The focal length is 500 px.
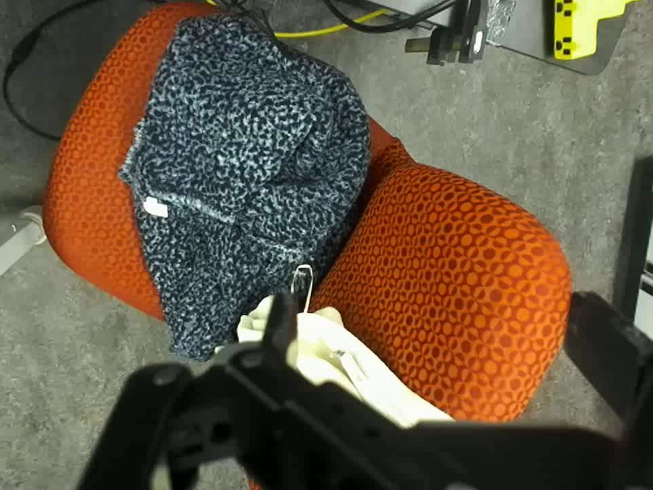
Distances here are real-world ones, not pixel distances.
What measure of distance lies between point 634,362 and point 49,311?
156.5cm

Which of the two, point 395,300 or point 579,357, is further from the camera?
point 395,300

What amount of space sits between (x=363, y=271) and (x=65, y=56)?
3.151ft

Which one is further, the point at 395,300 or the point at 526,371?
the point at 395,300

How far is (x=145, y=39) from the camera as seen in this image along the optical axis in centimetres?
76.5

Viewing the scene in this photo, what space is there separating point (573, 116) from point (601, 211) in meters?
0.32

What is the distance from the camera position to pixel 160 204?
2.531 ft

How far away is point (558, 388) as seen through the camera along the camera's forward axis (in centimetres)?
171.9

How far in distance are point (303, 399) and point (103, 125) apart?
0.81 meters

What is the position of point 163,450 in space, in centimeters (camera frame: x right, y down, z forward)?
(-2.9, 3.6, 8.9)

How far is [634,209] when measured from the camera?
1514 millimetres

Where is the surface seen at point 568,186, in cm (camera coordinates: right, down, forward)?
(72.3, -17.4, 147.8)

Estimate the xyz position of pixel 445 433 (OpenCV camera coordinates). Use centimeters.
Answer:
(2.3, 3.6, 9.4)

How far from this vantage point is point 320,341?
0.62 m

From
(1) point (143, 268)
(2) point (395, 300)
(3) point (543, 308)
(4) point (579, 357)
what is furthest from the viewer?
(1) point (143, 268)

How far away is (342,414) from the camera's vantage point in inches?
3.55

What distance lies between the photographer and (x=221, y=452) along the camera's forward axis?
0.12 meters

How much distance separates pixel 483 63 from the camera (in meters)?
1.32

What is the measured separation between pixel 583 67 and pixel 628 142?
0.97 meters

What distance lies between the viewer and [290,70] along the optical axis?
696 mm

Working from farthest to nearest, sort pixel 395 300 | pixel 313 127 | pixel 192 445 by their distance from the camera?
pixel 313 127, pixel 395 300, pixel 192 445

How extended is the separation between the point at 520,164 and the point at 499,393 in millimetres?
1094

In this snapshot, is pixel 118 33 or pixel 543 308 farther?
pixel 118 33
